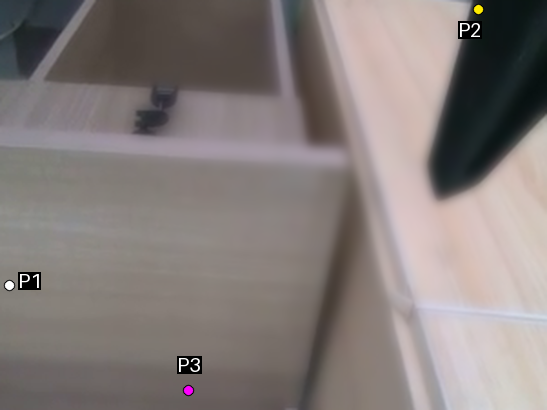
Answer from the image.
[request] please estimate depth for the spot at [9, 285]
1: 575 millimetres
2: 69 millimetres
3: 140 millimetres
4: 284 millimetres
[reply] 1
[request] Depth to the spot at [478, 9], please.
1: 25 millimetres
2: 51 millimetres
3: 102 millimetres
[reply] 3
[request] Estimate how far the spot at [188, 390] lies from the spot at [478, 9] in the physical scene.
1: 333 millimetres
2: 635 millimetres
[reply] 2
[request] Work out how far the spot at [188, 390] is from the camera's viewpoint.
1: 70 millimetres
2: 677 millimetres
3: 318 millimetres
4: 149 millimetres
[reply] 2
